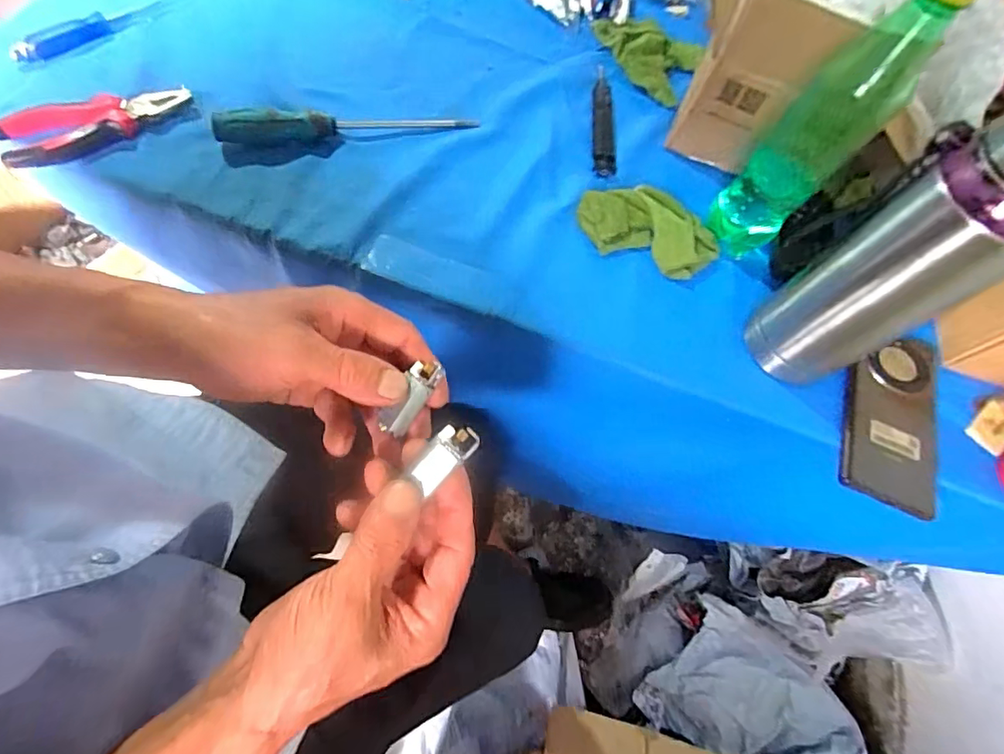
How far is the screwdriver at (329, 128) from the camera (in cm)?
49.5
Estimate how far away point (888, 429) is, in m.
0.434
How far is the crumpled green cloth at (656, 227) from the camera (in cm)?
49.6
